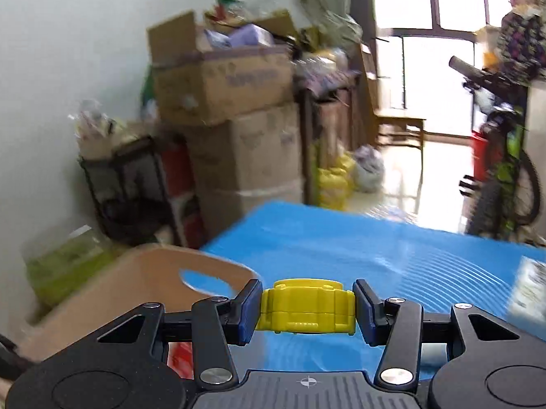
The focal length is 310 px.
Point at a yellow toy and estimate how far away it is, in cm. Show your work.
Pixel: (307, 306)
Edge pixels: (306, 333), (307, 278)
Apparent span = √((307 - 306)² + (333 - 278)²) = 55 px
True span ≈ 2.3 cm
Depth = focal length · true span / apparent span = 310 · 2.3 / 55 = 13.0 cm
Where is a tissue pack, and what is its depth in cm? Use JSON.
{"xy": [539, 293], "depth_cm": 29.9}
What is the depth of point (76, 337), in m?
0.26
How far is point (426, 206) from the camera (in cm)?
162.3
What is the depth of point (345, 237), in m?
0.56
